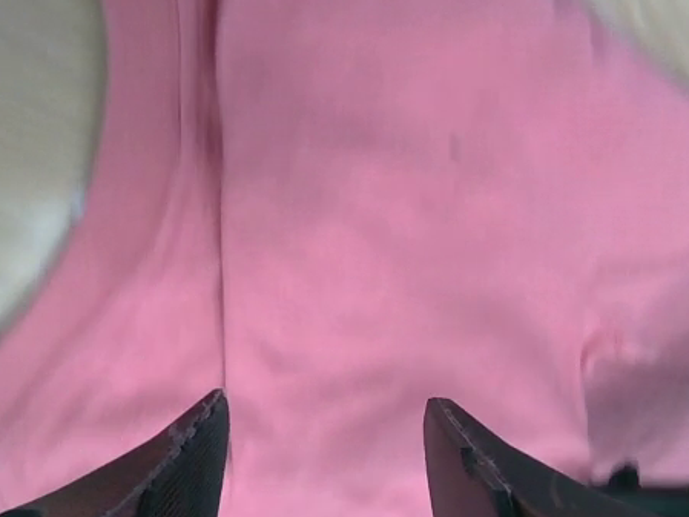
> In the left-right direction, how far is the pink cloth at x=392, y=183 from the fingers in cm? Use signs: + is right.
2.2
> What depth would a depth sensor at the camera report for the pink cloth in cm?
21.7
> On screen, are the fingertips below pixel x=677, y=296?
yes
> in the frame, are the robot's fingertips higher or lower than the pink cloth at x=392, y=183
lower
